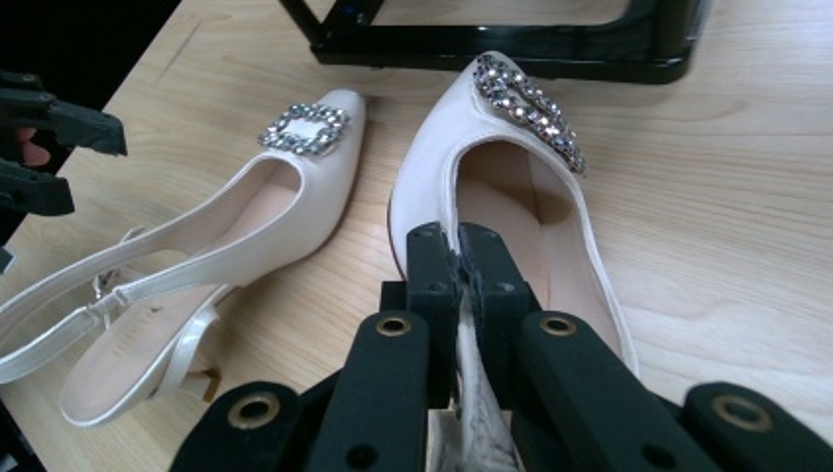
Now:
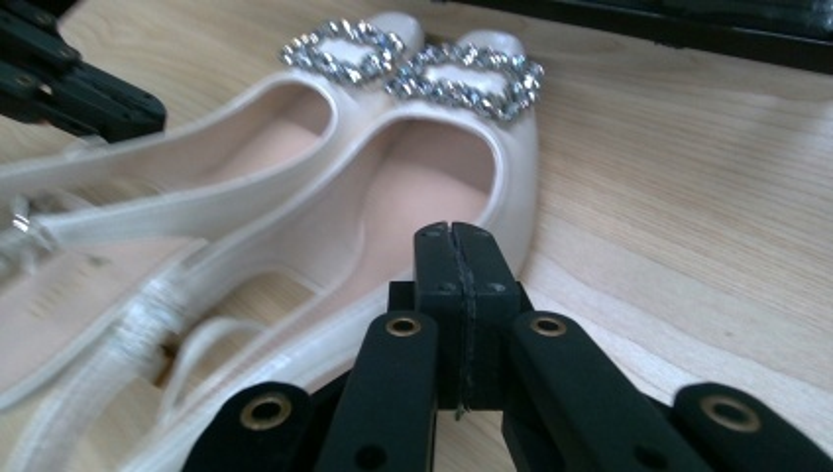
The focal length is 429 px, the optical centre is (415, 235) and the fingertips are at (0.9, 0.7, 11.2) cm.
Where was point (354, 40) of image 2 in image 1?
[311, 118]
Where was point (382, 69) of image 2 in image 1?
[331, 138]
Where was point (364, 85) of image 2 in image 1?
[321, 152]
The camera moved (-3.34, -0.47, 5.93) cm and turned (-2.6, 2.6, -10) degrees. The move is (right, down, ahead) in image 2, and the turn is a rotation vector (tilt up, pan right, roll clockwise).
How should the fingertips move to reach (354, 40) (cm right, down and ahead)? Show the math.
Same point in image 1: (311, 118)
Lens distortion: small
With the camera's turn undone = (311, 118) rotated by (2.6, -2.6, 10) degrees = (313, 77)
Shift in x = 313 − 354 = -41 px
Pixels from centre = 313 − 415 = -102 px
Depth = (focal length × move right − pixels from centre × move ahead) / shift = (429 × (-3.34) − (-102) × 5.93) / (-41) = (-1432.86 − (-604.86)) / (-41) = -828 / (-41) = 20.2 cm
Right of the camera = (x − centre x) × depth / focal length = (354 − 415) × 20.2 / 429 = -2.9 cm
Down from the camera = (y − centre y) × depth / focal length = (40 − 235) × 20.2 / 429 = -9.2 cm
Offset = (right, down, depth) − fingertips = (-2.9, -9.2, 20.2) − (0.9, 0.7, 11.2) = (-3.8, -9.9, 9.0) cm
Between the fingers? no
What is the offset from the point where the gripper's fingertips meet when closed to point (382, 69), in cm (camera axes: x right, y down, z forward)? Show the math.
Same point in image 1: (331, 138)
Lens distortion: small
With the camera's turn undone = (331, 138) rotated by (2.6, -2.6, 10) degrees = (330, 101)
Shift in x = 330 − 382 = -52 px
Pixels from centre = 330 − 415 = -85 px
Depth = (focal length × move right − pixels from centre × move ahead) / shift = (429 × (-3.34) − (-85) × 5.93) / (-52) = (-1432.86 − (-504.05)) / (-52) = -928.81 / (-52) = 17.9 cm
Right of the camera = (x − centre x) × depth / focal length = (382 − 415) × 17.9 / 429 = -1.4 cm
Down from the camera = (y − centre y) × depth / focal length = (69 − 235) × 17.9 / 429 = -6.9 cm
Offset = (right, down, depth) − fingertips = (-1.4, -6.9, 17.9) − (0.9, 0.7, 11.2) = (-2.3, -7.6, 6.7) cm
Between the fingers? no
